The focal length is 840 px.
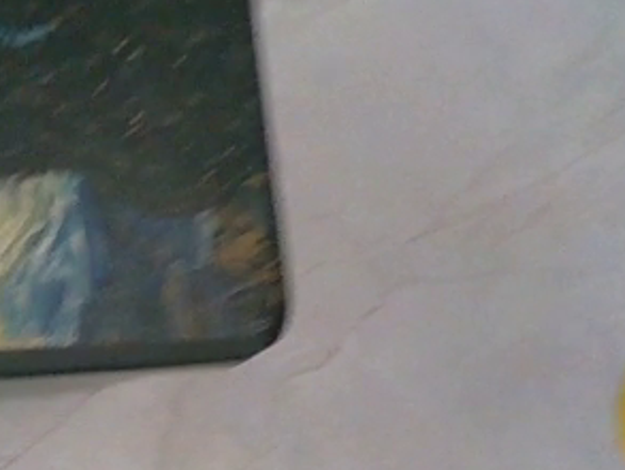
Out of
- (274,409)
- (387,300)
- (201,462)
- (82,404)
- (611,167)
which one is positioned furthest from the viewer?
(611,167)

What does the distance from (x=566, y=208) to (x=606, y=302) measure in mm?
48

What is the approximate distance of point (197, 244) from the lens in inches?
7.18

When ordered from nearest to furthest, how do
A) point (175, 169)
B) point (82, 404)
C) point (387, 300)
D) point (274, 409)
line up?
point (175, 169)
point (82, 404)
point (274, 409)
point (387, 300)

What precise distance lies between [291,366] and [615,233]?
0.206 m

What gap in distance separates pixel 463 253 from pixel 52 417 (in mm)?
193

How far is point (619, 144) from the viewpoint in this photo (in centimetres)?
45.0

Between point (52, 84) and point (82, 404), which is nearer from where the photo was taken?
point (52, 84)

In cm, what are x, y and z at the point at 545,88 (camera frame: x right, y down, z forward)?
(10.5, -6.6, 42.4)

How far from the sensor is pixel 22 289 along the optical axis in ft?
0.510

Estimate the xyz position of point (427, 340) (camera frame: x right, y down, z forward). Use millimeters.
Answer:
(44, 42, 340)

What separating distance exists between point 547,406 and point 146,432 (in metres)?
0.192

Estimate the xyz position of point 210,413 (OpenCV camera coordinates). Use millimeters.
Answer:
(-33, 59, 271)

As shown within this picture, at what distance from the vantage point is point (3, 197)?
15.8cm

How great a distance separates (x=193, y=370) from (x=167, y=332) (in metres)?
0.103

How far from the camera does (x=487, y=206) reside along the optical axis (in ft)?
1.245

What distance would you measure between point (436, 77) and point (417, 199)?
0.058m

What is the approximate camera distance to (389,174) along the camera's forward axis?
349 mm

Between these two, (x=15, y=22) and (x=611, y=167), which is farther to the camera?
(x=611, y=167)

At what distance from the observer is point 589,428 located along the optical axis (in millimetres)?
387

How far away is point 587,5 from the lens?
0.462m

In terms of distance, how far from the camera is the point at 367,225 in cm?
33.5

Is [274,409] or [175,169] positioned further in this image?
[274,409]
